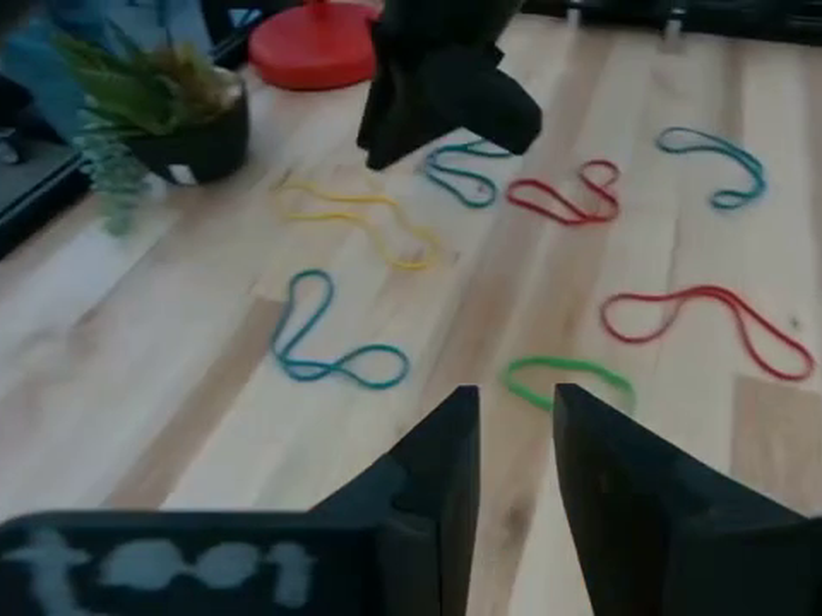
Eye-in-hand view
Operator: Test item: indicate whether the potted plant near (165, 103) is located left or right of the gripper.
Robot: Left
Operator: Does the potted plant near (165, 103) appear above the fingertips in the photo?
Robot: Yes
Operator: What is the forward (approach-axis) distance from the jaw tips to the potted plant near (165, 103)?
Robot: 0.307 m
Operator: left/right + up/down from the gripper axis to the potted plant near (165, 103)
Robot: 0.221 m to the left, 0.063 m up
